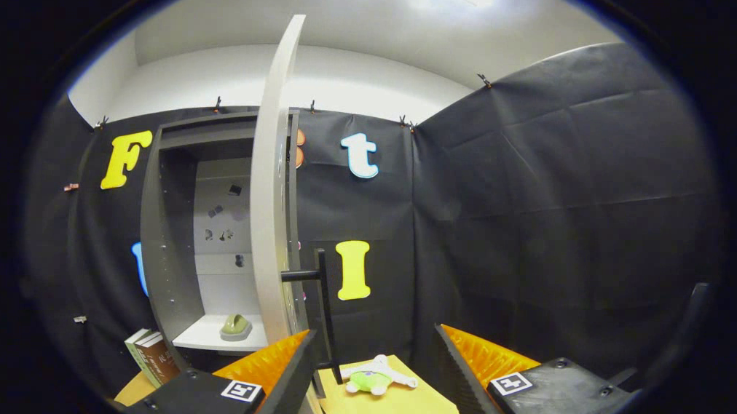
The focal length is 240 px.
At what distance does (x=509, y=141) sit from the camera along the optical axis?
2.498 feet

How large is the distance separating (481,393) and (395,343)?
127.3cm

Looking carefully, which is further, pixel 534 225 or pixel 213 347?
pixel 534 225

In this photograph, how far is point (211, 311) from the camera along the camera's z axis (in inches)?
23.74

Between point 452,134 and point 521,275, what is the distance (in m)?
0.78

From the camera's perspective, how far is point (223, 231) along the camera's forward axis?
0.68 m

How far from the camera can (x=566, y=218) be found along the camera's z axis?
550mm

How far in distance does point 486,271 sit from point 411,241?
0.45m

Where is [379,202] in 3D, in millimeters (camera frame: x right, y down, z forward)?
(55, -26, 1174)

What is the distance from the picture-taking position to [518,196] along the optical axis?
2.400 feet

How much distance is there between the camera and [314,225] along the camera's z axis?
1026 mm

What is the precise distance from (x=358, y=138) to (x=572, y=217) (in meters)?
1.01

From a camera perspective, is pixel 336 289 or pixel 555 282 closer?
pixel 555 282

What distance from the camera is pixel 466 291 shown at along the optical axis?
916mm

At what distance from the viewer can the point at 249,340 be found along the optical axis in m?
0.45

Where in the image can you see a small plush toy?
(378,377)

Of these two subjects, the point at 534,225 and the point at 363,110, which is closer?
the point at 534,225

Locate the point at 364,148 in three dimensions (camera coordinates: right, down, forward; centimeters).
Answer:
(-2.1, -34.4, 118.0)
